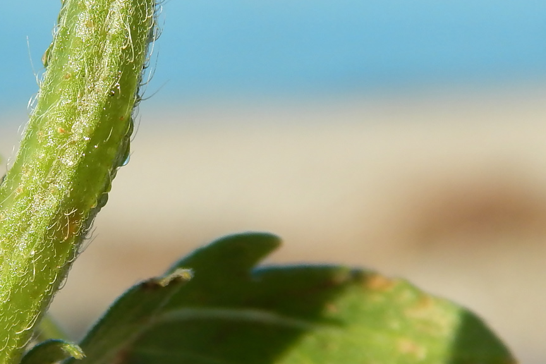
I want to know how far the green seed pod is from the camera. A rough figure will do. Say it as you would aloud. five centimetres
